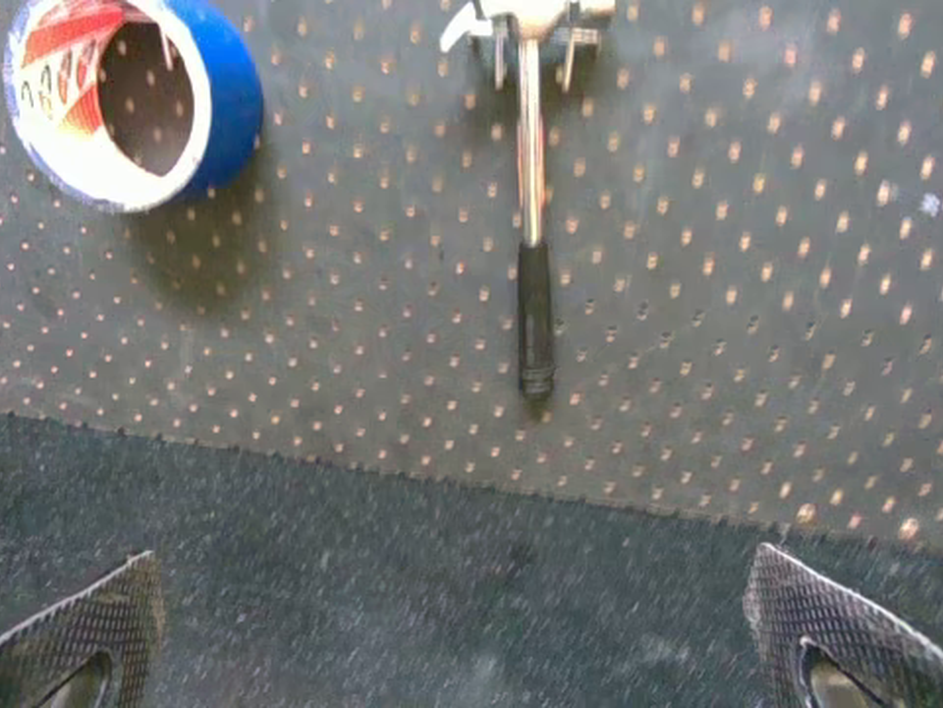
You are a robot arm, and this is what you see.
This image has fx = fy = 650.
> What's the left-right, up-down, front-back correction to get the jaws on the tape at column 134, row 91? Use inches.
6.3 inches to the left; 1.6 inches up; 10.2 inches forward.
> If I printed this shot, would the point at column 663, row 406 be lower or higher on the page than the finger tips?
Higher.
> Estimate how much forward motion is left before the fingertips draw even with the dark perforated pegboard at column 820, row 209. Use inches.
8.2 inches.
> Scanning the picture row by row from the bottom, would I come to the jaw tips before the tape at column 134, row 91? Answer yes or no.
Yes.
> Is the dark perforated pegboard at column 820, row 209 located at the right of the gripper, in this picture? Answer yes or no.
Yes.
